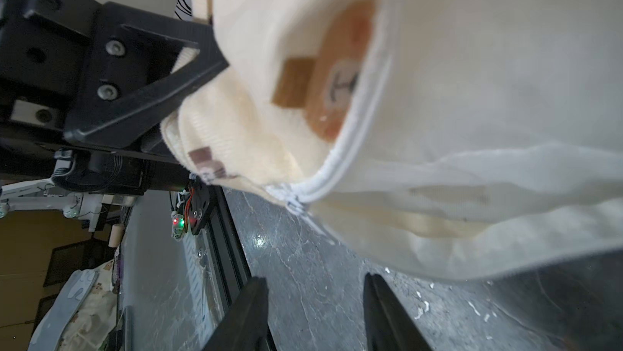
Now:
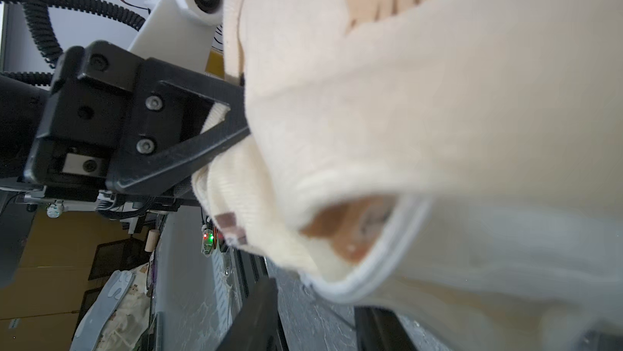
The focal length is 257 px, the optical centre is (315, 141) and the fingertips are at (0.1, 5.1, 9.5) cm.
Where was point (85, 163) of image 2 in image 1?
[38, 113]
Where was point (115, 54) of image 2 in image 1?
out of view
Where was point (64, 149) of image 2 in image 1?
[11, 96]
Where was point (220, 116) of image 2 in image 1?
[189, 59]
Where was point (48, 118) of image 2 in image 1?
out of view
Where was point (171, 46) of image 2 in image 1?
out of view
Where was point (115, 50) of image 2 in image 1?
out of view
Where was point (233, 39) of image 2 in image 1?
out of view
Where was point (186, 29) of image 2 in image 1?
out of view
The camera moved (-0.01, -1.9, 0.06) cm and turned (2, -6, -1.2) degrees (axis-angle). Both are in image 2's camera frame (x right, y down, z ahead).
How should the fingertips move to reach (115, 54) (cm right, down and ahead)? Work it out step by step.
Match in image 1: out of view, so can't triangulate
Depth by eye: about 13.2 cm
Right of the camera: about -10.3 cm
Down from the camera: about -4.1 cm
From the fingertips = (right, down, depth) - fingertips = (-10.3, -4.1, 13.2) - (0.1, 5.1, 9.5) = (-10.4, -9.2, 3.7) cm
Would the fingertips close on that exact spot? no
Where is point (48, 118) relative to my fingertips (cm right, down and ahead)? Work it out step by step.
Match in image 1: out of view, so can't triangulate
Depth by eye: about 12.0 cm
Right of the camera = (x - centre x) * depth / focal length = (48 - 315) * 12.0 / 257 = -12.5 cm
Down from the camera = (y - centre y) * depth / focal length = (118 - 141) * 12.0 / 257 = -1.1 cm
From the fingertips = (right, down, depth) - fingertips = (-12.5, -1.1, 12.0) - (0.1, 5.1, 9.5) = (-12.6, -6.2, 2.5) cm
Would the fingertips close on that exact spot? no
